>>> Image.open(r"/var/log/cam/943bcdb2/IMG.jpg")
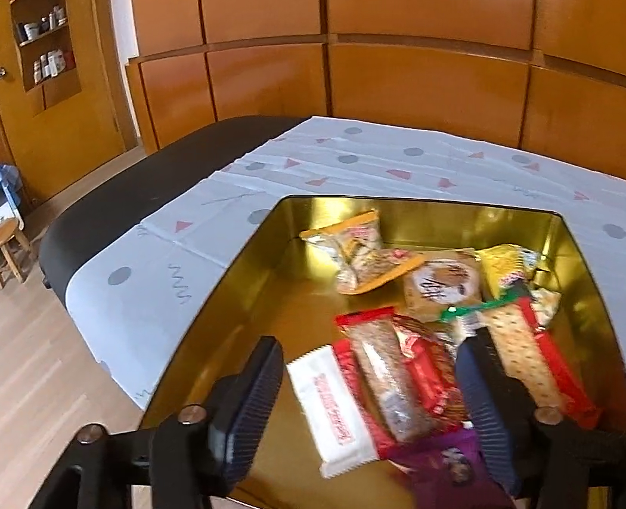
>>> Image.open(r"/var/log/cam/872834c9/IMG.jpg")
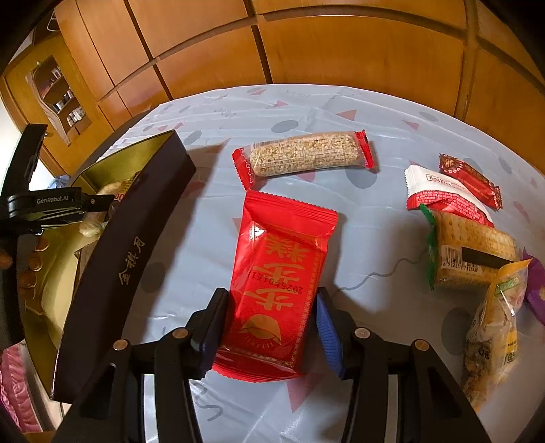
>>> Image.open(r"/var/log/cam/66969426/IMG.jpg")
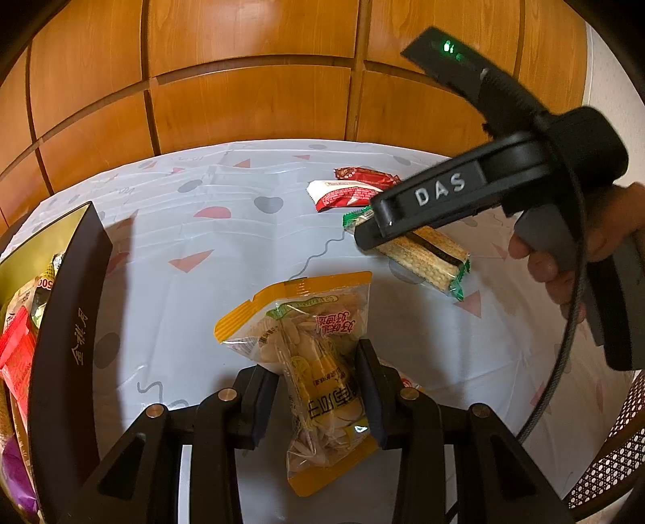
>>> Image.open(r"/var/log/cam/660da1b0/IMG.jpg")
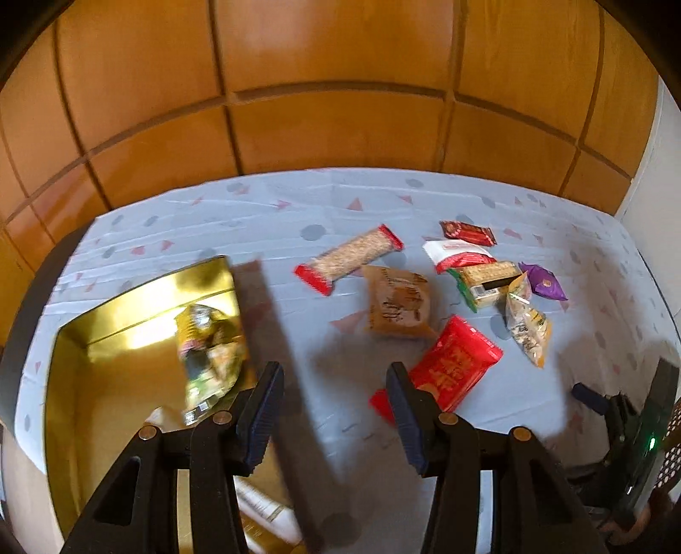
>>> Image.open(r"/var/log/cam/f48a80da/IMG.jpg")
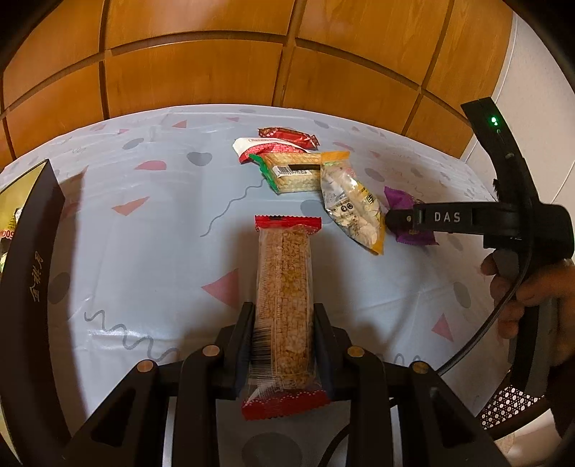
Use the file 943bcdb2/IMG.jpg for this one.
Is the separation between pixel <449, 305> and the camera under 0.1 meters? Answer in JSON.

{"answer": false}

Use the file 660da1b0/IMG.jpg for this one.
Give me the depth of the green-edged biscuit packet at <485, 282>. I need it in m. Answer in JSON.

{"answer_m": 0.247}

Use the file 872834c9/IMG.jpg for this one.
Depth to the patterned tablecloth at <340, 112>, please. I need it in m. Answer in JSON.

{"answer_m": 0.217}

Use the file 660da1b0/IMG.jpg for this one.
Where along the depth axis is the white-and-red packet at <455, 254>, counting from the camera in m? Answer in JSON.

{"answer_m": 0.271}

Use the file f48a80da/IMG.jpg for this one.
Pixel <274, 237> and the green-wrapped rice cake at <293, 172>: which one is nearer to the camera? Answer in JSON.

{"answer": "pixel <274, 237>"}

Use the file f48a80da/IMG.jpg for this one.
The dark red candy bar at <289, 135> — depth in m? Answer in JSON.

{"answer_m": 0.256}

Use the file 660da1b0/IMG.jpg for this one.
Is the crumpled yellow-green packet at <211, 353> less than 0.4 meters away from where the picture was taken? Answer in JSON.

{"answer": true}

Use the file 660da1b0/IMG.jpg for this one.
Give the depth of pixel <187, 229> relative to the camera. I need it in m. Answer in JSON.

{"answer_m": 0.338}

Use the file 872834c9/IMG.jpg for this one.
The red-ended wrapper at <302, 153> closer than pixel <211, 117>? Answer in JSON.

{"answer": true}

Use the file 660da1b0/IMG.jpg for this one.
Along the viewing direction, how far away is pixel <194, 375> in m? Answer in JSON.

{"answer_m": 0.183}

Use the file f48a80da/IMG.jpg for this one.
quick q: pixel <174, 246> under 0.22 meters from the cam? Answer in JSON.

{"answer": true}

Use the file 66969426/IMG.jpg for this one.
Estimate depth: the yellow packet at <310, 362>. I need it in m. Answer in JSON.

{"answer_m": 0.091}

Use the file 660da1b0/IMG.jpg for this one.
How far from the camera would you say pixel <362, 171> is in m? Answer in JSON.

{"answer_m": 0.409}

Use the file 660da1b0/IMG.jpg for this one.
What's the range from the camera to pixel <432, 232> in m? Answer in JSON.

{"answer_m": 0.317}

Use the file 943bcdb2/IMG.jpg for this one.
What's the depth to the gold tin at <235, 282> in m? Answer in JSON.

{"answer_m": 0.290}

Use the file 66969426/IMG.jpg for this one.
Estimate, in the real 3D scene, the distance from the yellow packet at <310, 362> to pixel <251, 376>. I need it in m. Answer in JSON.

{"answer_m": 0.023}

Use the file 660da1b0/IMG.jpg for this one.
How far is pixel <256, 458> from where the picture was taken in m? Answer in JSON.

{"answer_m": 0.070}

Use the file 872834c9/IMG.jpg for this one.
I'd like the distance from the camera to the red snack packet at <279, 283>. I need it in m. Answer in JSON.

{"answer_m": 0.104}

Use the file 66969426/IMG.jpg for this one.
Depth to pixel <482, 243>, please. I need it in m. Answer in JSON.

{"answer_m": 0.222}

